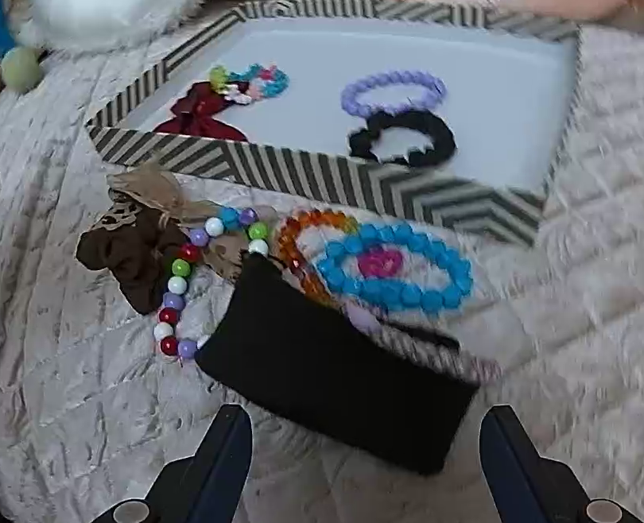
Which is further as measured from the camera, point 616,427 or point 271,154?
point 271,154

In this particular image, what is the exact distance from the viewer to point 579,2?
1.279ft

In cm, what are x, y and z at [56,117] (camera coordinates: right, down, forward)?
(-28.6, -15.8, 45.7)

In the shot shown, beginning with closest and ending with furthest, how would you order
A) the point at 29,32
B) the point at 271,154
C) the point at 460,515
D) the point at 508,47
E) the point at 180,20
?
the point at 460,515 → the point at 271,154 → the point at 508,47 → the point at 180,20 → the point at 29,32

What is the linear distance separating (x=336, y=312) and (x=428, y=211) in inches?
3.55

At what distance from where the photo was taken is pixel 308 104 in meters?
0.35

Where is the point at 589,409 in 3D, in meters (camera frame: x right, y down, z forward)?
(0.106, 0.058, 0.168)

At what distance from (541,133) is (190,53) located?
0.32 m

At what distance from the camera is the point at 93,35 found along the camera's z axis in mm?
545

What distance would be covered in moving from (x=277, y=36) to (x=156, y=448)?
40.7cm

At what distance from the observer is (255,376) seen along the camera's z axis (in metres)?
0.18

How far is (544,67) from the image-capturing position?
344 mm

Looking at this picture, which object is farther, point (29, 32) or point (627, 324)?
point (29, 32)

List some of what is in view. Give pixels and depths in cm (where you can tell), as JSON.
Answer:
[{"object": "black fabric band", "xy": [339, 373]}, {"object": "brown scrunchie", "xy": [132, 253], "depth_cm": 22.3}, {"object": "blue bead bracelet", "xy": [394, 269]}, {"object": "multicoloured bead string", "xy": [180, 284]}, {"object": "orange bracelet", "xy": [307, 238]}]

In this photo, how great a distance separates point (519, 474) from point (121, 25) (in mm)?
626

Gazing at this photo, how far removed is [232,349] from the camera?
19.0 centimetres

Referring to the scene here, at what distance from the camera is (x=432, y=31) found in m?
0.39

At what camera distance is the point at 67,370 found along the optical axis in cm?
23.0
